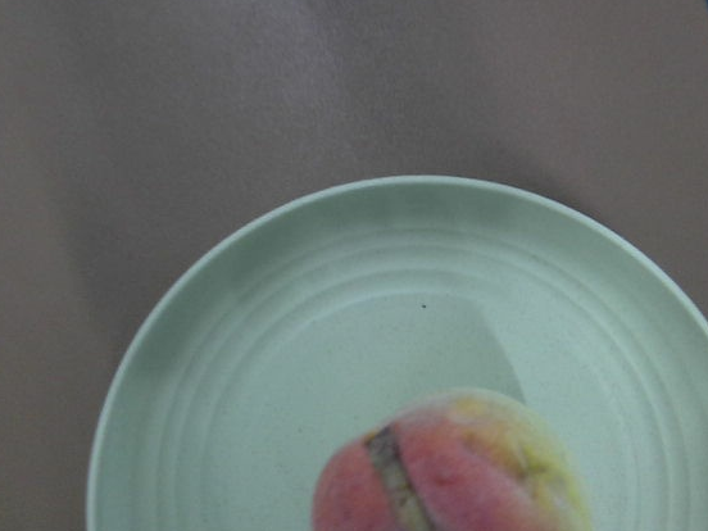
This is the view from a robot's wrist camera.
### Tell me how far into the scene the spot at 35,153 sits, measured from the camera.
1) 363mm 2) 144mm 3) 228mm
3

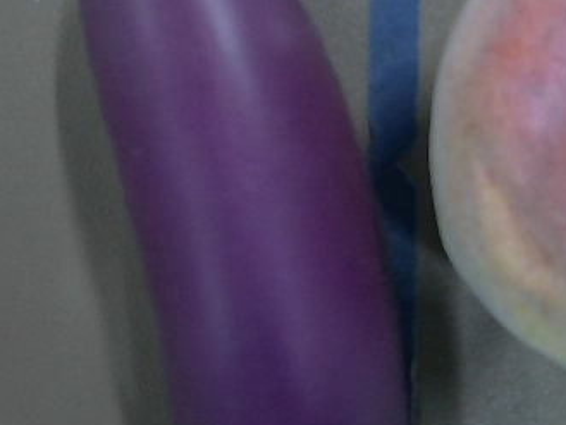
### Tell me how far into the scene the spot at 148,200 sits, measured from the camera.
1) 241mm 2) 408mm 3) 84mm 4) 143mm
4

